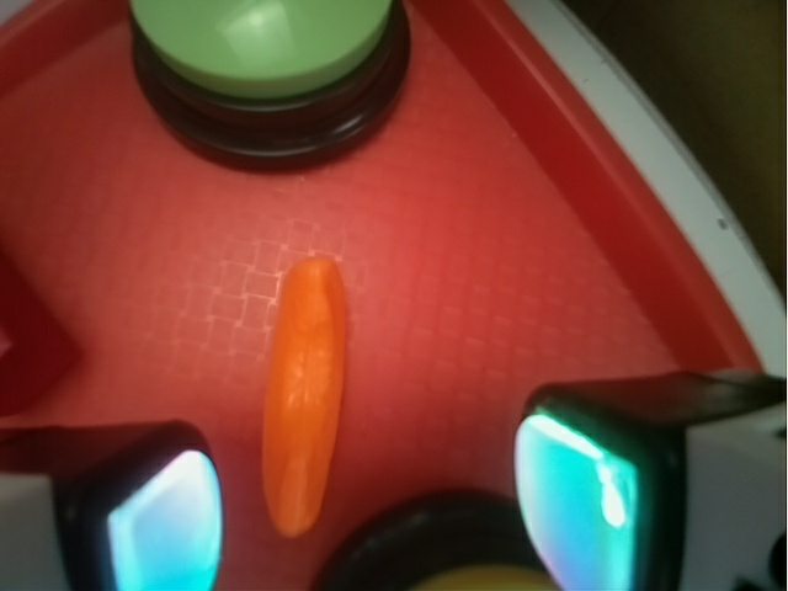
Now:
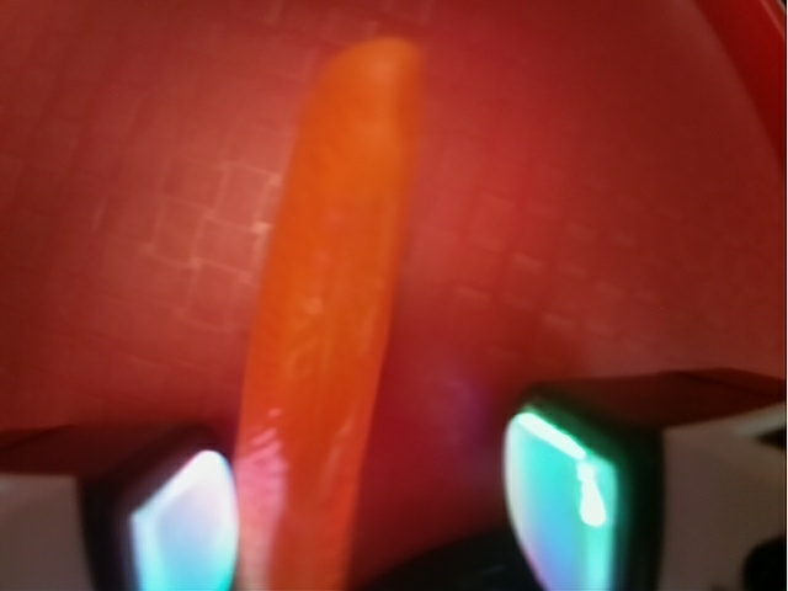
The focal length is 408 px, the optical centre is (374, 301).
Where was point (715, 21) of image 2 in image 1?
[543, 155]
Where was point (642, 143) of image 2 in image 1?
[491, 249]
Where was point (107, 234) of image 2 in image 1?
[180, 340]
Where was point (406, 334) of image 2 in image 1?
[357, 380]
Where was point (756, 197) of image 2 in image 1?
[578, 268]
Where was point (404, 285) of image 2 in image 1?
[353, 352]
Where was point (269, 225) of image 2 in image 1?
[272, 326]
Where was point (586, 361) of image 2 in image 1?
[468, 385]
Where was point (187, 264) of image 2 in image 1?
[228, 352]
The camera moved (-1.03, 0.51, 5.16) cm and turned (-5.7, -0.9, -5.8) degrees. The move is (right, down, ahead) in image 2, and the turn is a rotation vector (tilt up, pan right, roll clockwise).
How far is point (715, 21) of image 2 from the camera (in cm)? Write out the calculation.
In image 1: (543, 155)
Lens distortion: too large to triangulate
Depth: about 7.7 cm
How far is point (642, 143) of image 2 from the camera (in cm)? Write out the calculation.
In image 1: (491, 249)
Lens distortion: too large to triangulate
Depth: about 7.5 cm
